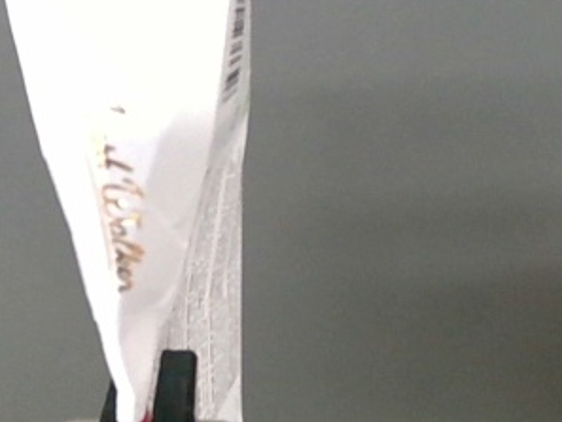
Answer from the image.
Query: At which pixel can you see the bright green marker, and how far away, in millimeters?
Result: I can't spot any bright green marker.
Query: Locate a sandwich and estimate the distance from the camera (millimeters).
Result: I can't find the sandwich in this picture.
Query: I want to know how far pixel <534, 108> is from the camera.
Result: 609 millimeters, roughly.
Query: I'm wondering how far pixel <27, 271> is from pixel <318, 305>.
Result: About 257 millimeters apart.
